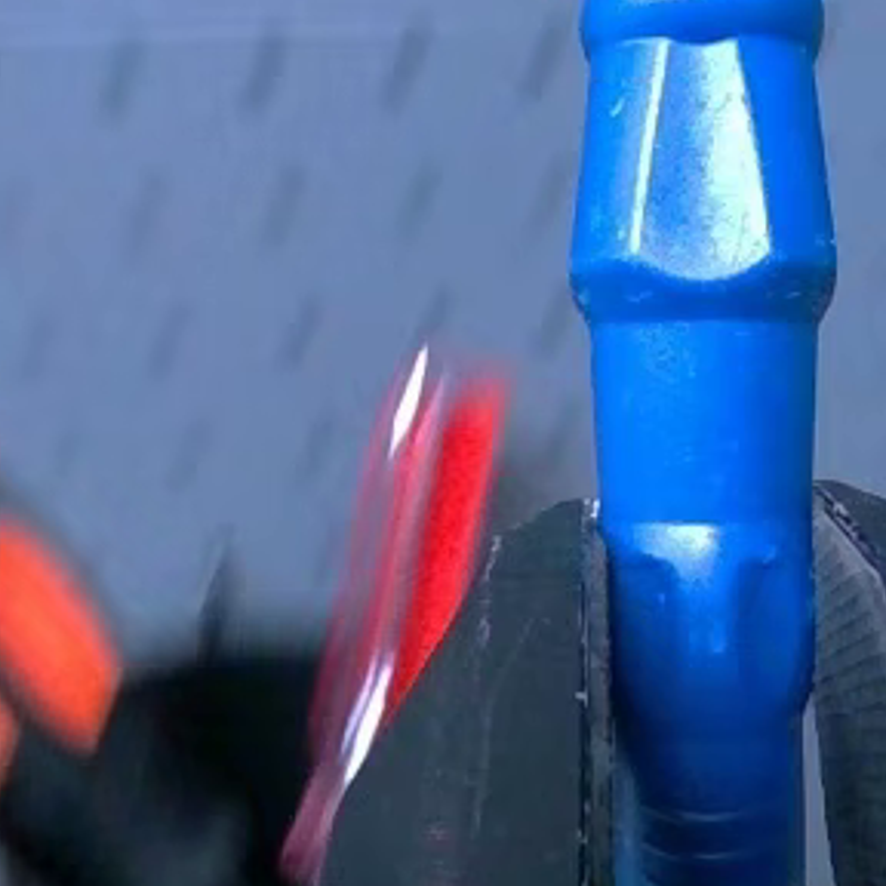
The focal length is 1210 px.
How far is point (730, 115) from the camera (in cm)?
9.1
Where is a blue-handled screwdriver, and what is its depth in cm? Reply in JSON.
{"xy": [702, 579], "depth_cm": 9.0}
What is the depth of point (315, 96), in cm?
23.8
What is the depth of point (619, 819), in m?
0.097
